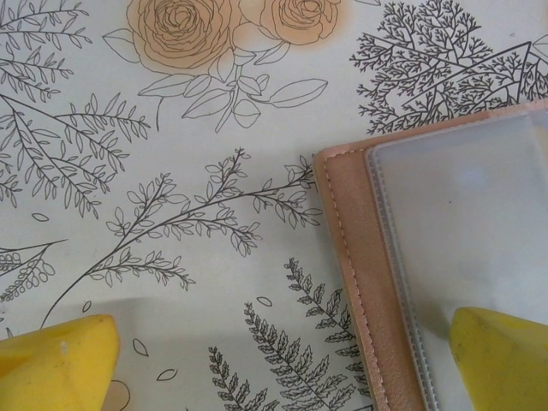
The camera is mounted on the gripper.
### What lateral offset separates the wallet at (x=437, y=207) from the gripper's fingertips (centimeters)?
right by 5.0

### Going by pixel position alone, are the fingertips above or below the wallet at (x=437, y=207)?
below

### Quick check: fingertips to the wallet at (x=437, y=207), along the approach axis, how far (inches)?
1.1

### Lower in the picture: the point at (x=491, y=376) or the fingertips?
the point at (x=491, y=376)

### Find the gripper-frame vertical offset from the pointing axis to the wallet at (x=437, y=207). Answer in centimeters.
up by 2.4

